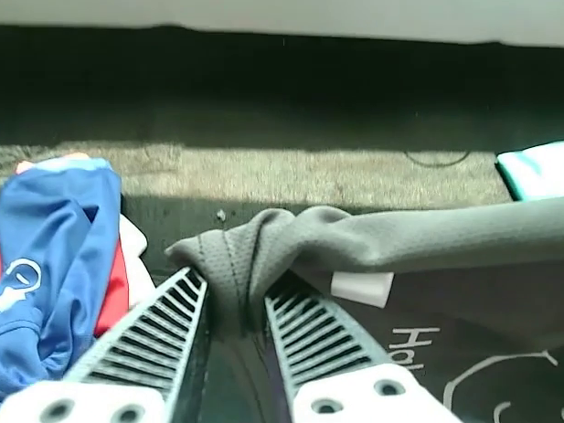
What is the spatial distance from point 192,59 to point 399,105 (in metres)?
0.24

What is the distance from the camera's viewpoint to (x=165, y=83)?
463mm

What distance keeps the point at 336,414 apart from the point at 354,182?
1.195 feet

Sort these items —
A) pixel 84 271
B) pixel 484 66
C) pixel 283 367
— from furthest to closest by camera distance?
pixel 484 66
pixel 84 271
pixel 283 367

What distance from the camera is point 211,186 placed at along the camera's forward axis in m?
0.41

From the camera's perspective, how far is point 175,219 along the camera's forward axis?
1.306ft

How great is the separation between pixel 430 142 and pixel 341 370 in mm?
407

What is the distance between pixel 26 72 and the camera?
1.509 ft

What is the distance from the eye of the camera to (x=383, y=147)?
44.2cm

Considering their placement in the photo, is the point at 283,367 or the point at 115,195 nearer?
the point at 283,367

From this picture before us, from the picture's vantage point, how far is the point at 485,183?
0.43 meters

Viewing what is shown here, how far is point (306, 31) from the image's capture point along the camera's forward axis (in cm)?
49.8

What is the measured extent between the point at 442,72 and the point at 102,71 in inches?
15.40

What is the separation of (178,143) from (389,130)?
227 millimetres

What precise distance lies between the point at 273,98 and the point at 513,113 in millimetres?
268

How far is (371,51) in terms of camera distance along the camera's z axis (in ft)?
1.63

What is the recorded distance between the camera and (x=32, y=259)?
0.36 meters

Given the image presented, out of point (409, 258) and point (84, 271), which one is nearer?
point (409, 258)

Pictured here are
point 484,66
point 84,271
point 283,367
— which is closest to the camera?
point 283,367

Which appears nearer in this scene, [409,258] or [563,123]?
[409,258]

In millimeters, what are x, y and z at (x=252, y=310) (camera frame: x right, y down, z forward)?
(-8, 27, 113)

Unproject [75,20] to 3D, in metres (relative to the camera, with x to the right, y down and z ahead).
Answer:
(-0.247, -0.228, 0.489)

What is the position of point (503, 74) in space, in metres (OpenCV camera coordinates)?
(0.260, -0.161, 0.493)
